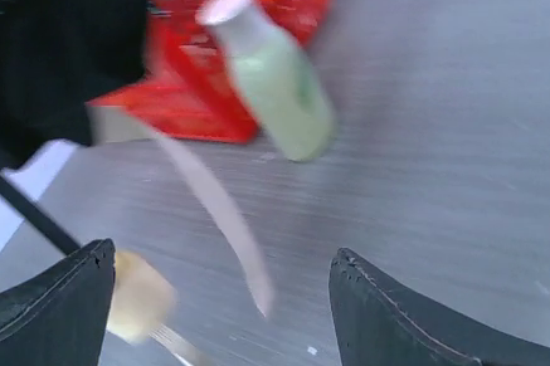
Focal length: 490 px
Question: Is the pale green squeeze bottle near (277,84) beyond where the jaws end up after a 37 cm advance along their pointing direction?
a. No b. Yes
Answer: a

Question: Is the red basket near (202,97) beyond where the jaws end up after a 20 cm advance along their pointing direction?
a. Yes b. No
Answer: a

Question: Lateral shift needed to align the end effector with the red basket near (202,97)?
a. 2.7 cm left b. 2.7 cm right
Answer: a

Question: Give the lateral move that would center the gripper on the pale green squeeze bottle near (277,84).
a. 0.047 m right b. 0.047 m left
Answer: a

